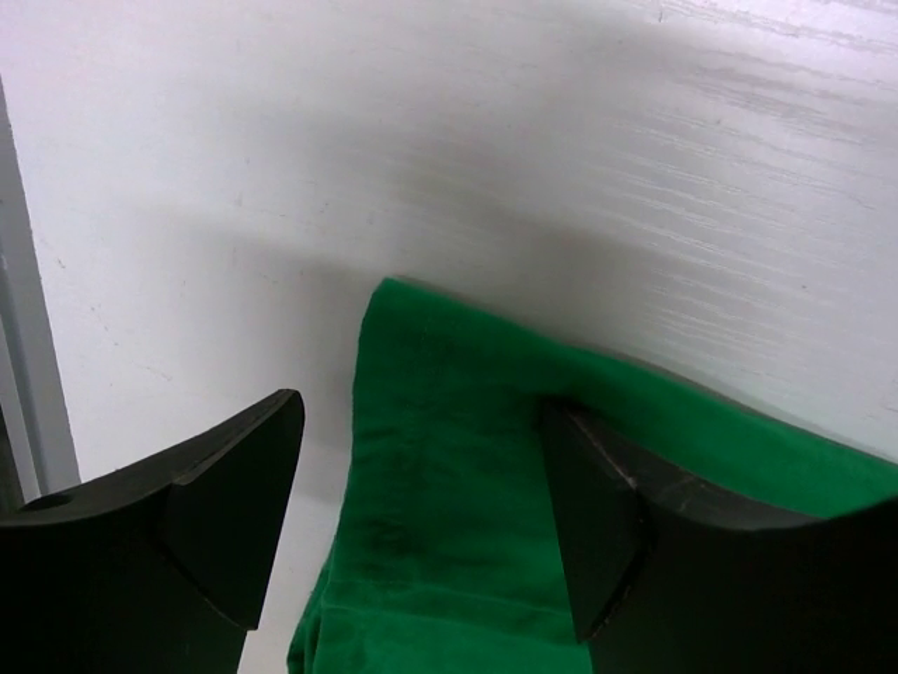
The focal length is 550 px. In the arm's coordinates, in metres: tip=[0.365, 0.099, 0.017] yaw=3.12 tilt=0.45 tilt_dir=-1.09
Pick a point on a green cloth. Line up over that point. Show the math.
Green cloth: at (449, 478)
Where the gripper would land: (423, 394)
Gap right in the picture ≈ 0.008 m
Gap up in the picture ≈ -0.028 m
Picture right, in the arm's axes = (cos(yaw), sin(yaw)) = (cos(3.12), sin(3.12)) = (-1.000, 0.022)
Picture up, in the arm's axes = (-sin(yaw), cos(yaw)) = (-0.022, -1.000)
Move = gap right × picture right + gap up × picture up = 0.008 × (-1.000, 0.022) + (-0.028) × (-0.022, -1.000) = (-0.007, 0.028) m
Goal = tip + move = (0.365, 0.099) + (-0.007, 0.028) = (0.358, 0.127) m
Distance to move = √((-0.007)² + 0.028²) = 0.029 m
Lined up already (within 0.02 m)? 0.029 ≥ 0.02, so no
